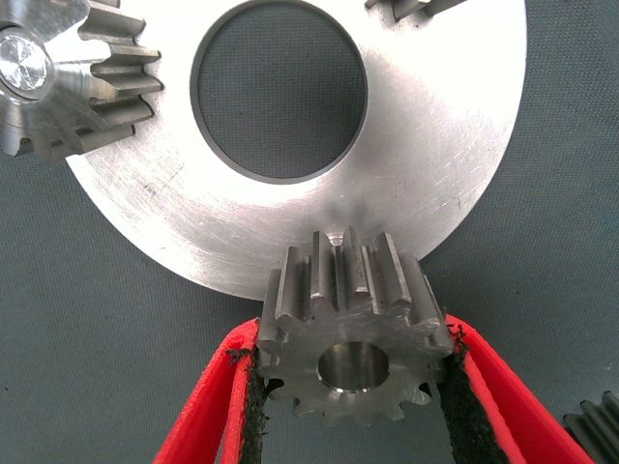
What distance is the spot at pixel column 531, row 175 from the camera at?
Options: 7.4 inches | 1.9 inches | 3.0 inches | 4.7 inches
4.7 inches
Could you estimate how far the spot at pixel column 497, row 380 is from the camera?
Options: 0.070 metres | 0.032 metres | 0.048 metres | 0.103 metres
0.070 metres
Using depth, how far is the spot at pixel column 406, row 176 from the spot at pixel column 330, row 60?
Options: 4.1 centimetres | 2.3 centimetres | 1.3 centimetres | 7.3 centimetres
4.1 centimetres
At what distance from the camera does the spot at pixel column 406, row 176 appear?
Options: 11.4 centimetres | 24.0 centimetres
11.4 centimetres
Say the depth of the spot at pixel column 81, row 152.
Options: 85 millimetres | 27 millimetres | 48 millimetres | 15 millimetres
85 millimetres
